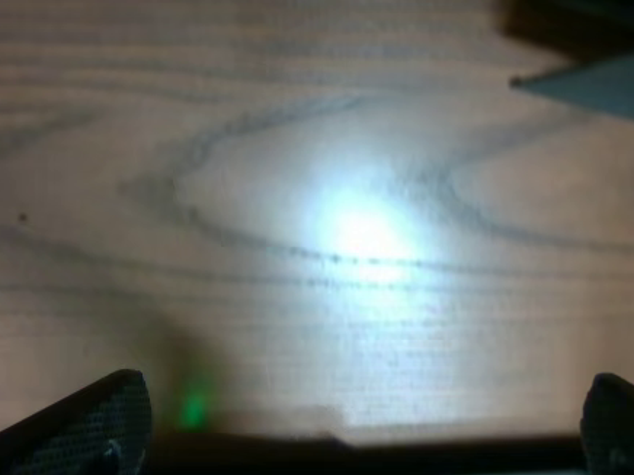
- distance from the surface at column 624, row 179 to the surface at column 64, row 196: 227mm
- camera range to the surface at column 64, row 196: 199mm
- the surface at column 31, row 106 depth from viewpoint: 180mm
